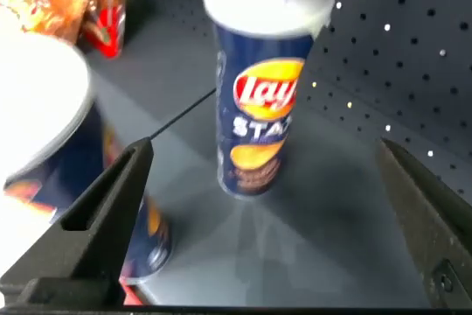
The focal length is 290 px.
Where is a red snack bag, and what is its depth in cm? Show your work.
Location: (105, 13)
Opposite edges: (83, 25), (123, 29)
Size in pixels = √((123 − 83)² + (29 − 25)²) = 40 px
Physical size ≈ 5.4 cm
Distance = focal length × physical size / size in pixels = 290 × 5.4 / 40 = 39.1 cm
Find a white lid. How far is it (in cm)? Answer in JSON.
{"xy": [260, 17], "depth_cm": 13.8}
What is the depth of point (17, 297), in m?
0.064
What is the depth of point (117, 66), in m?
0.422
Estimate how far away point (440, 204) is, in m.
0.084
